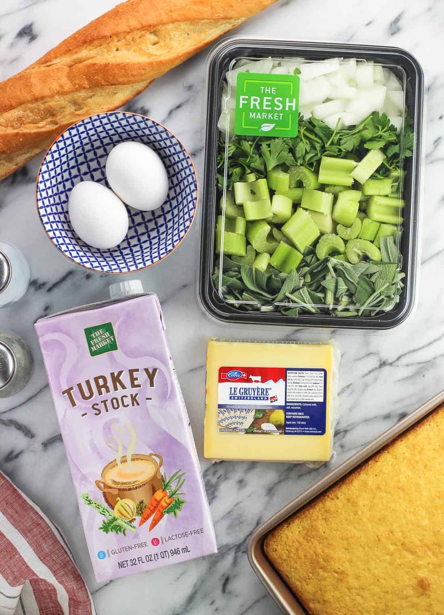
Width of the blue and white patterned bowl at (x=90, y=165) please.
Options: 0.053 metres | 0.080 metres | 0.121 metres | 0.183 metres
0.121 metres
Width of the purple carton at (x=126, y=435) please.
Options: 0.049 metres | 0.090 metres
0.090 metres
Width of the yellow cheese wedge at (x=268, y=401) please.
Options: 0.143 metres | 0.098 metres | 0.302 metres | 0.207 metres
0.098 metres
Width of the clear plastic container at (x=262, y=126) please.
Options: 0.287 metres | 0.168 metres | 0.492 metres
0.168 metres
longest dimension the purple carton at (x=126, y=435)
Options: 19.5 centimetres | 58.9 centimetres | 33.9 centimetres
19.5 centimetres
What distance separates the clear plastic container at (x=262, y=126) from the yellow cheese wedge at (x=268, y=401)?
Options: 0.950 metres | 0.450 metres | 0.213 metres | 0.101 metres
0.213 metres
